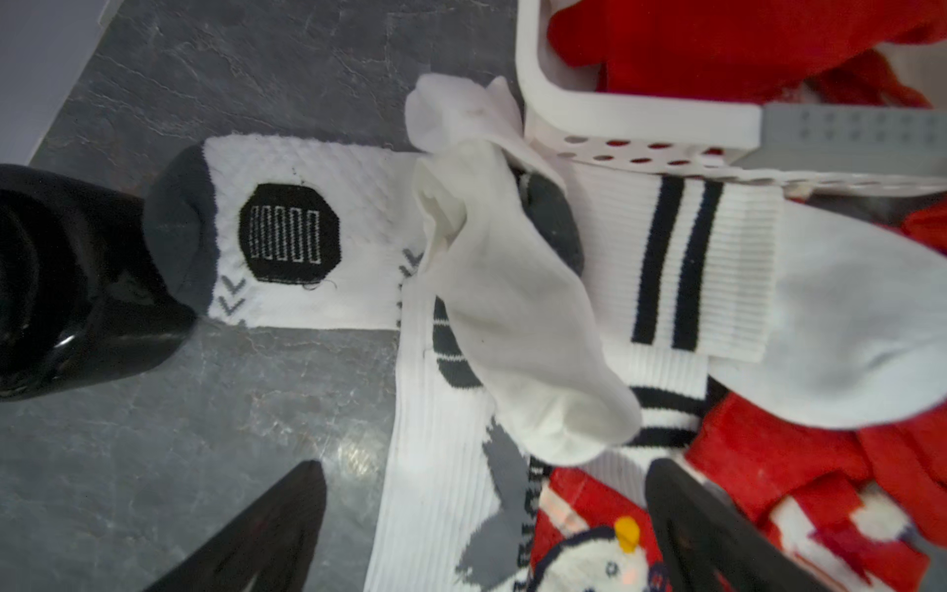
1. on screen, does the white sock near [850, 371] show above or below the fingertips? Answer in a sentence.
In the frame, the white sock near [850, 371] is above the fingertips.
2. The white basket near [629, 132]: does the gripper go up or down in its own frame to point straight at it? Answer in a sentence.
In the end effector's frame, the vertical direction toward the white basket near [629, 132] is up.
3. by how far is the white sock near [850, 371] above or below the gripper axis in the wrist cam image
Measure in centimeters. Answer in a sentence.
The up/down move of the end effector in its own frame that lines it up with the white sock near [850, 371] is 0.7 centimetres up.
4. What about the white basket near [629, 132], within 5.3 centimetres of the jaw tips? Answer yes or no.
No
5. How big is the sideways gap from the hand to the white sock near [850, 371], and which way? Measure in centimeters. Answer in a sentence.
Compared with the fingertips, the white sock near [850, 371] sits off to the side by 14.0 centimetres right.
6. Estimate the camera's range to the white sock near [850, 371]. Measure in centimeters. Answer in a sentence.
Measured from the camera, the white sock near [850, 371] is 12.5 centimetres away.
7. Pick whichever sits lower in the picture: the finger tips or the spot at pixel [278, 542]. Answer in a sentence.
In the picture, the spot at pixel [278, 542] appears lower than the finger tips.
